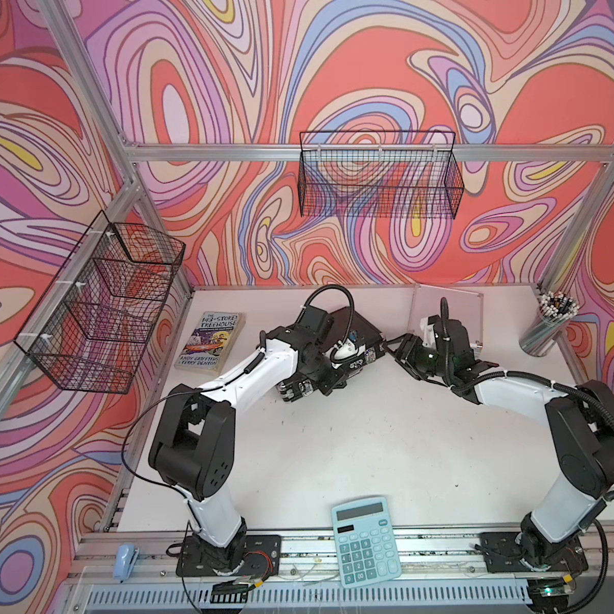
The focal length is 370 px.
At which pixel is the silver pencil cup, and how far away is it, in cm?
(555, 310), 92.6 cm
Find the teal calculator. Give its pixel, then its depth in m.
(365, 543), 0.742 m
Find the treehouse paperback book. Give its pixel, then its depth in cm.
(213, 340), 105.4 cm
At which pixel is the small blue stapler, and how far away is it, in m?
(127, 554), 0.720 m
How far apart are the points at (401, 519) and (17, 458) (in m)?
0.713
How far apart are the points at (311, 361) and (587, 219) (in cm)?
89.1
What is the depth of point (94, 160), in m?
0.825
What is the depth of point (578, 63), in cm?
79.0
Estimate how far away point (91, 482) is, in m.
0.807
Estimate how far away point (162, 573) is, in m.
0.728
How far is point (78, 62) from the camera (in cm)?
74.5
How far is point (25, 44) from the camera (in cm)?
62.5
